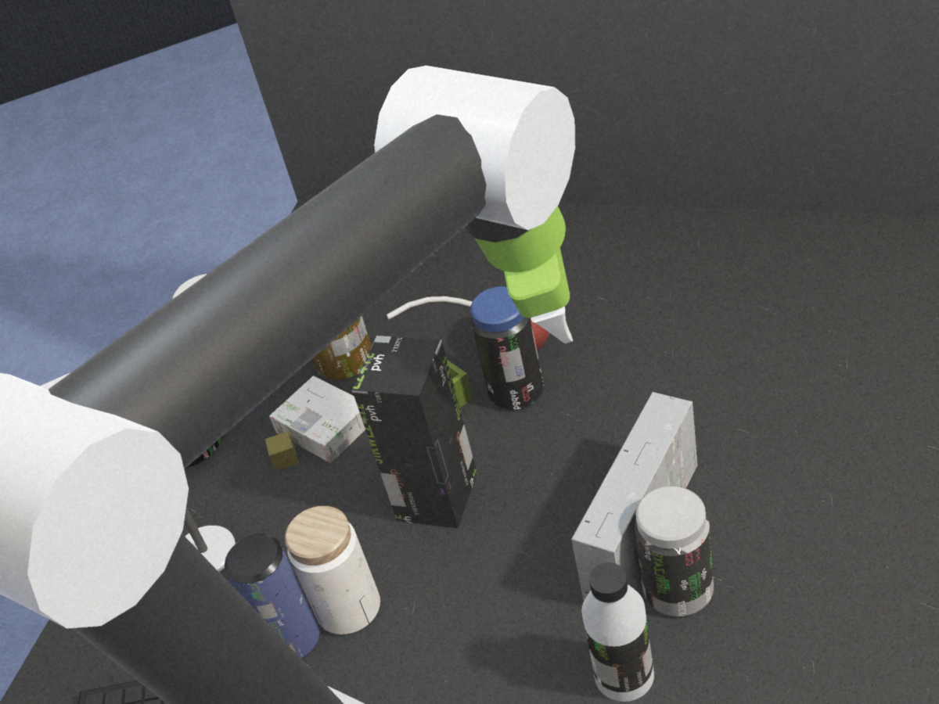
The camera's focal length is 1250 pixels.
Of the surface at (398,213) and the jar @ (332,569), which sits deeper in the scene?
the jar @ (332,569)
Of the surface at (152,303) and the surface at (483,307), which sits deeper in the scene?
the surface at (152,303)
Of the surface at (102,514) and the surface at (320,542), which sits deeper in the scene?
the surface at (320,542)
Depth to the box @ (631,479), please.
approximately 113.0 centimeters
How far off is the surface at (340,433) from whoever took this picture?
approximately 133.6 centimeters
